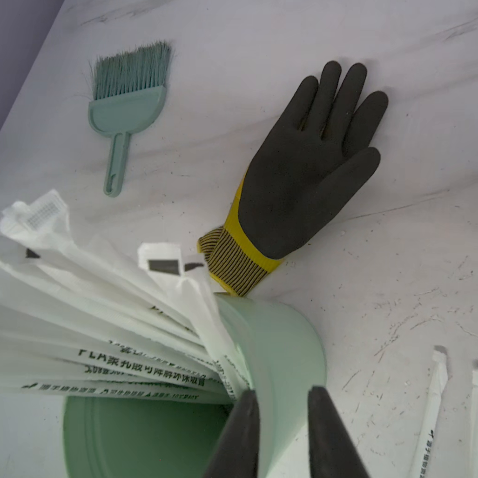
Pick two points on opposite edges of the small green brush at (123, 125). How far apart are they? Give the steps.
Actual span ≈ 19.3 cm
Edge pixels: (114, 196), (133, 50)
Apparent span = sqrt((133 - 114)^2 + (196 - 50)^2) = 147 px
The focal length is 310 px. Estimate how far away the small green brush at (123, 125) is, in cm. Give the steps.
Distance = focal length * actual span / apparent span = 310 * 19.3 / 147 = 40.7 cm
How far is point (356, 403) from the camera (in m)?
0.254
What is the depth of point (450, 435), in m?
0.231
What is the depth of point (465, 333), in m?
0.243
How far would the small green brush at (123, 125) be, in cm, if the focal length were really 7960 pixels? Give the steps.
Distance = focal length * actual span / apparent span = 7960 * 19.3 / 147 = 1045.1 cm
